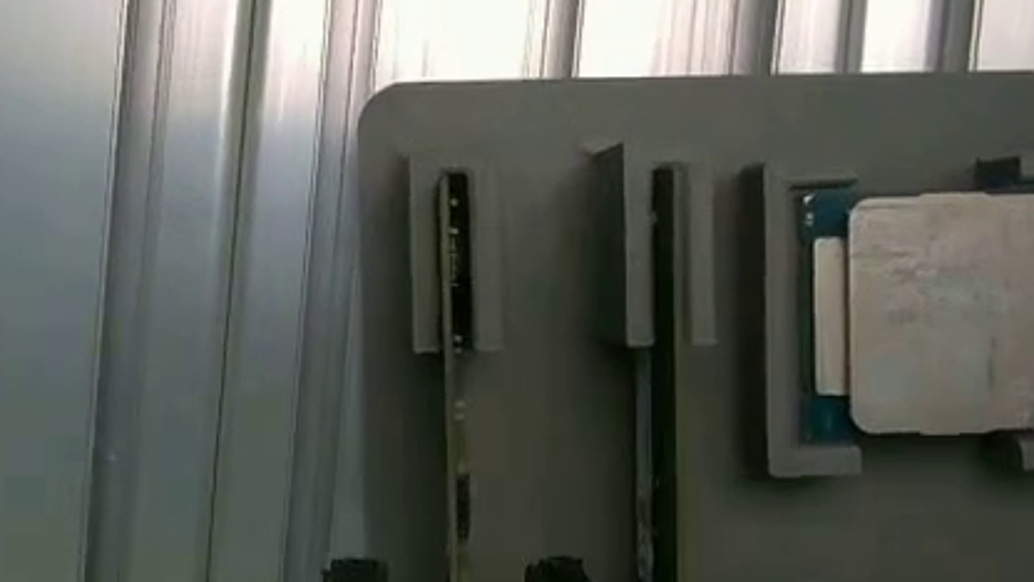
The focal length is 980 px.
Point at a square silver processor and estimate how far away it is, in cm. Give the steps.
Pixel: (958, 337)
Opposite edges: (956, 195), (956, 434)
Apparent size = 434 − 195 = 239 px
True size ≈ 4.3 cm
Depth = focal length × true size ÷ apparent size = 980 × 4.3 ÷ 239 = 17.6 cm
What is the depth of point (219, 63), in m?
0.193
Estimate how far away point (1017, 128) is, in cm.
18.9
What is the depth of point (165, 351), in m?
0.194
